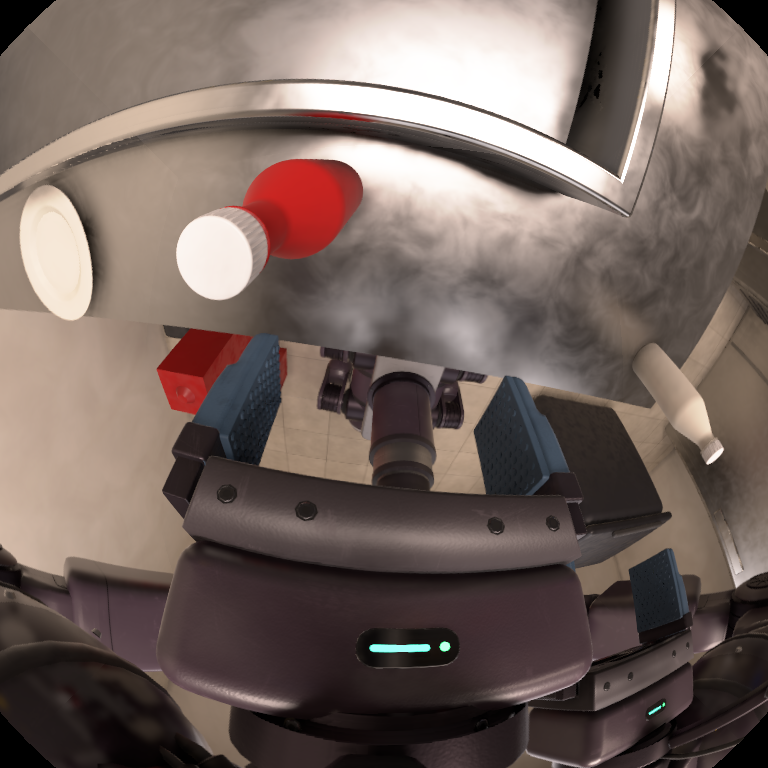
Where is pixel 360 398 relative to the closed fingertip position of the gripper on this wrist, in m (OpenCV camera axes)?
(-0.076, 0.043, 0.821)

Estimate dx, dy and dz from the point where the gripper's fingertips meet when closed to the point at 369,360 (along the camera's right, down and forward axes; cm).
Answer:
(-4.2, -6.7, 70.5)

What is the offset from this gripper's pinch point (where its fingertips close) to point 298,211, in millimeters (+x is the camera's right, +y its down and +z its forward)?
(-45, -90, 3)

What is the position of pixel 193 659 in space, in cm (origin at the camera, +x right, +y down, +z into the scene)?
(-3.2, 4.7, 2.9)

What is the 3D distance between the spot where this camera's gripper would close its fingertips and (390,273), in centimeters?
24.2

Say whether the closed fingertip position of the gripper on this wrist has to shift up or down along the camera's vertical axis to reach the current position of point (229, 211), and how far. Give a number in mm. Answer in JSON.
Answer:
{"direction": "up", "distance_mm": 64}

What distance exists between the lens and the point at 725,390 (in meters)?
1.26

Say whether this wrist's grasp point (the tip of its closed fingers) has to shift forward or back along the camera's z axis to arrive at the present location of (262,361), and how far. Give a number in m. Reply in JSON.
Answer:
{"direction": "back", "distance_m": 0.031}

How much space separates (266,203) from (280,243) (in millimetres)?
21

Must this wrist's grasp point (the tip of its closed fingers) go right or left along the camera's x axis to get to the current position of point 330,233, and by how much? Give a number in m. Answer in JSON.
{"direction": "left", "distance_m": 0.035}

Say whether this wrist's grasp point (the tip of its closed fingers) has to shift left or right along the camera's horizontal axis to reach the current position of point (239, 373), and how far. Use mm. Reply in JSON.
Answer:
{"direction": "left", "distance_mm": 49}

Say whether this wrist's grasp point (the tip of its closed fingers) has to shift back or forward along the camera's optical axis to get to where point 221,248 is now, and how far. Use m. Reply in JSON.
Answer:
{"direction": "back", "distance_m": 0.043}

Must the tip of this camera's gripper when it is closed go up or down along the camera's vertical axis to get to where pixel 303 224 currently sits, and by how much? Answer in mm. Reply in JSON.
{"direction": "up", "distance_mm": 86}

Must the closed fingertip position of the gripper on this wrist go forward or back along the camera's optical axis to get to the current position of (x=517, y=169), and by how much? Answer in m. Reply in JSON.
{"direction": "forward", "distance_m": 0.069}

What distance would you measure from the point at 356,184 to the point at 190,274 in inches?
7.49

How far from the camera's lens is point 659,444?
2.06 m

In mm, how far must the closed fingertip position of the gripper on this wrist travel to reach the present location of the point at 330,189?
123

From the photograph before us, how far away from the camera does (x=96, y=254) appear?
288 mm

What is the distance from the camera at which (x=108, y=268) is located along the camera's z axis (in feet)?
1.01

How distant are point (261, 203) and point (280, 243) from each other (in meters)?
0.02
